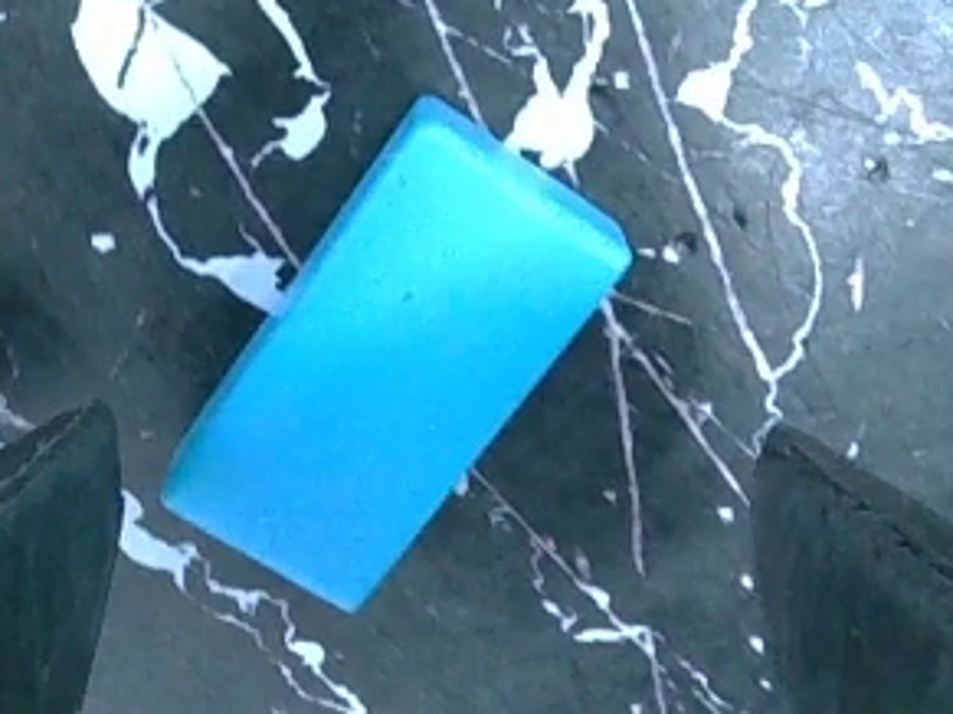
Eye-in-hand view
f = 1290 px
How long is the small blue block from one end to the other? -> 5.8 cm
Looking at the small blue block, how wide is it? -> 2.9 cm
What's the camera depth reading for the small blue block? -> 14.3 cm
